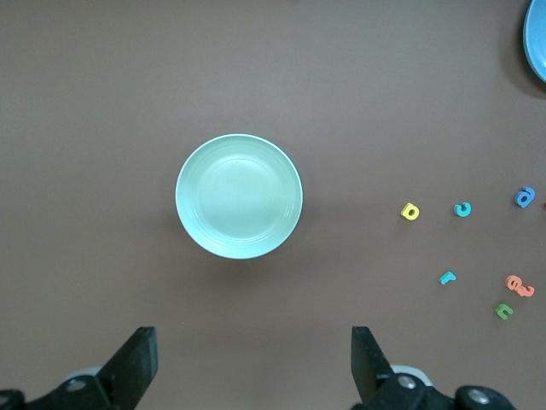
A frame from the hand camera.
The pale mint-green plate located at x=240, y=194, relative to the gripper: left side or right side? left
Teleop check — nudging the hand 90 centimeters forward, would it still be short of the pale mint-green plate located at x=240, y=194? nope
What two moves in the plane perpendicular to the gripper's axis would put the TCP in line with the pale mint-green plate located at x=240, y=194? 4.8 centimeters to the left, then 5.3 centimeters up
